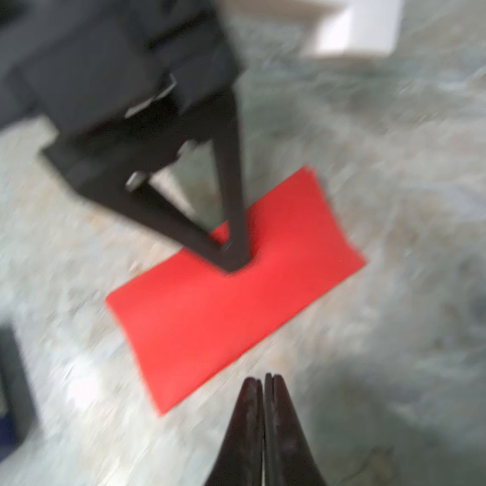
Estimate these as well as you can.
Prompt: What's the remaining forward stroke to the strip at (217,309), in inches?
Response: 1.8 inches

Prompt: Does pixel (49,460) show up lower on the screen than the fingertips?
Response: yes

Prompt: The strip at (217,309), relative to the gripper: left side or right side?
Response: left

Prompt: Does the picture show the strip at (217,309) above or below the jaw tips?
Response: above

